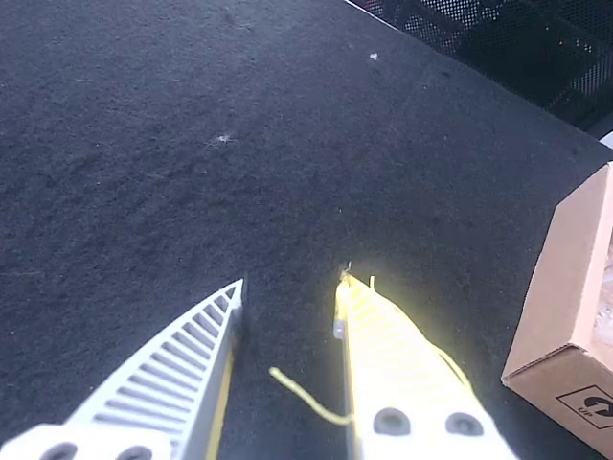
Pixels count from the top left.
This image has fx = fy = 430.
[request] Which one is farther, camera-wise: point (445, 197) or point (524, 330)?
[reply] Point (445, 197)
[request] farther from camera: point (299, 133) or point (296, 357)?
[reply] Point (299, 133)
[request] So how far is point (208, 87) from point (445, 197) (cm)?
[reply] 17.4 cm
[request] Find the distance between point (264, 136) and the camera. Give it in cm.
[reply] 27.7 cm
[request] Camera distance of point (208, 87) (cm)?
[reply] 29.0 cm
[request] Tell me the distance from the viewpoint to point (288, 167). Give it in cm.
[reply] 26.8 cm
